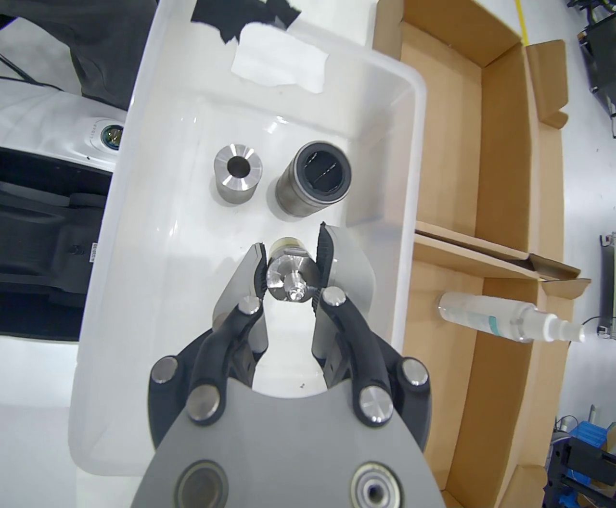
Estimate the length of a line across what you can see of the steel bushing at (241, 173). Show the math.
Physical size ≈ 3.6 cm
Edge pixels: (214, 173), (262, 173)
Apparent size = 262 − 214 = 48 px
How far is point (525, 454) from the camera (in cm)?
34.8
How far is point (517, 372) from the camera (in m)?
0.26
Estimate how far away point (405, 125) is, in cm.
18.9
